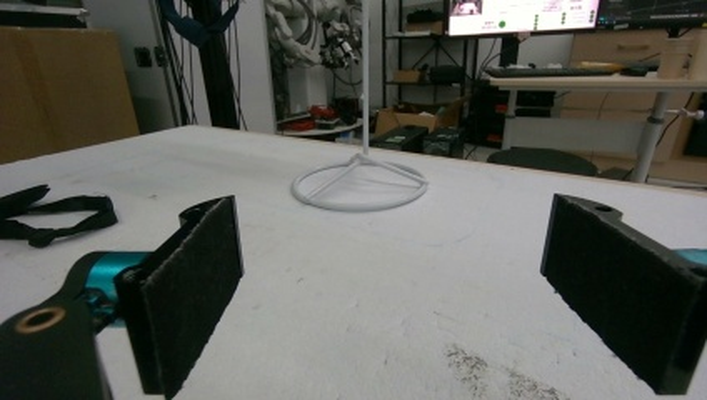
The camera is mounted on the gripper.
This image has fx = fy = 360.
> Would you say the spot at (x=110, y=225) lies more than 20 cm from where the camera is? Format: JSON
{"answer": true}
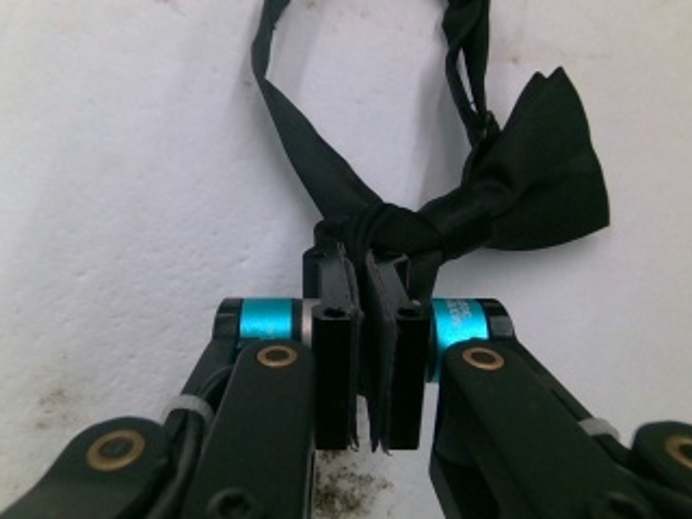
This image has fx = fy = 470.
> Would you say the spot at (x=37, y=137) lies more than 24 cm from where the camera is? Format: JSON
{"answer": false}
